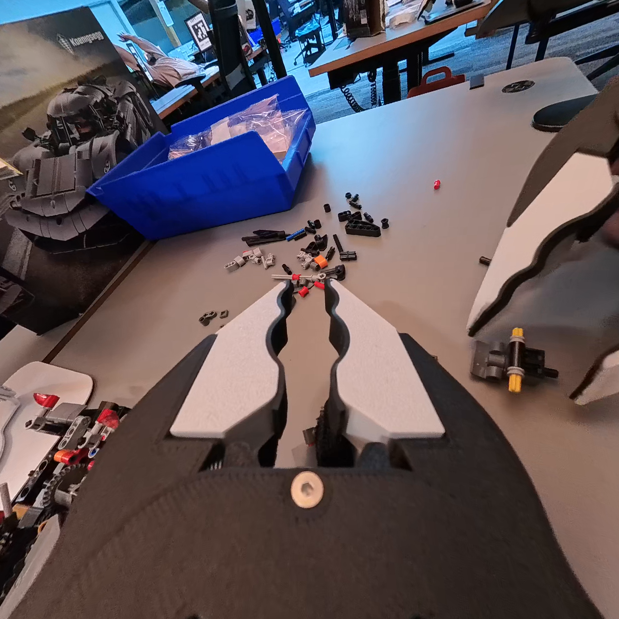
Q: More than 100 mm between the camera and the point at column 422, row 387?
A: no
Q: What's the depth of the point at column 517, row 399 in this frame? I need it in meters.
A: 0.145
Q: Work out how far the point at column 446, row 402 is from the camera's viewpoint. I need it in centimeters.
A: 7.0
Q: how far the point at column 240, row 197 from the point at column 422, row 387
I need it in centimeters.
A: 34.3
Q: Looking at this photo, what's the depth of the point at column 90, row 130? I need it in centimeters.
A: 38.3
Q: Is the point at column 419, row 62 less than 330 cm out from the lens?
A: yes
